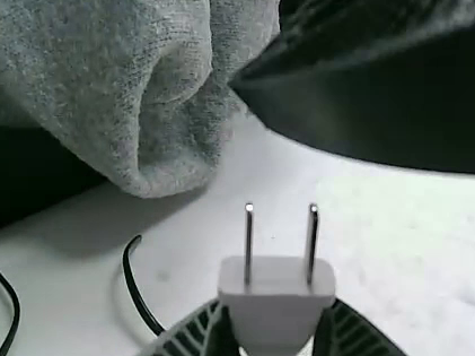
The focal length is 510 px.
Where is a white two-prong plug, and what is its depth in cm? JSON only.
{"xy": [275, 279], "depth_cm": 12.1}
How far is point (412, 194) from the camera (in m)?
0.34
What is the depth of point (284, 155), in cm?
40.8
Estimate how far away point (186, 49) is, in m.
0.33
